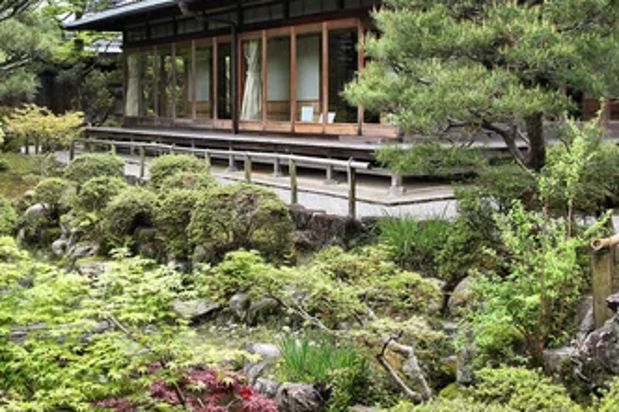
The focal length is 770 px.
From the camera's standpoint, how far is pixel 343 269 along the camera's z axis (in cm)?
684

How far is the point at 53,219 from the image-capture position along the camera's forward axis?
38.9ft

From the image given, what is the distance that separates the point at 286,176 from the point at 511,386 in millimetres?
8566

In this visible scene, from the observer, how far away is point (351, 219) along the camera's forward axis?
30.1 feet

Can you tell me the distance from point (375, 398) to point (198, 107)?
1293 centimetres

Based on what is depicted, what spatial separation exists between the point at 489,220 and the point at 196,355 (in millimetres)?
3623

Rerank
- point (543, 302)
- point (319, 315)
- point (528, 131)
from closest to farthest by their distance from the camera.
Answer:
1. point (543, 302)
2. point (319, 315)
3. point (528, 131)

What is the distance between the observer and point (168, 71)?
18913 mm

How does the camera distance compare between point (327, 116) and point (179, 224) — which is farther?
point (327, 116)

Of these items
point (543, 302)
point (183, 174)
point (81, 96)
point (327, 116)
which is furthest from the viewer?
point (81, 96)

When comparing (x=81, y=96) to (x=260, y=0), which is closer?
(x=260, y=0)

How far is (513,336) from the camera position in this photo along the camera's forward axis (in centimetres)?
604

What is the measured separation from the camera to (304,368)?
6.24 meters

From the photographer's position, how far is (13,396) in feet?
14.9

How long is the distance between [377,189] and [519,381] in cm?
647

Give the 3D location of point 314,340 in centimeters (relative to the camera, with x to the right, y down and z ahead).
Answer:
(3, 117, 686)

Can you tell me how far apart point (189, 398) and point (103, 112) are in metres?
19.3

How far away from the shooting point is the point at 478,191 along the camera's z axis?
7628 millimetres

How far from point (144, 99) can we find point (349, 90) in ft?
41.5

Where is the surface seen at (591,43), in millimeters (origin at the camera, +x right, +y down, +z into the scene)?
(2634, -1534, 7421)

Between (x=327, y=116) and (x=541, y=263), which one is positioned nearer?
(x=541, y=263)

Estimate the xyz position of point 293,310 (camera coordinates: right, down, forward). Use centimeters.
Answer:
(-14, 84, 630)

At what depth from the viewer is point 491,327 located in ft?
19.0
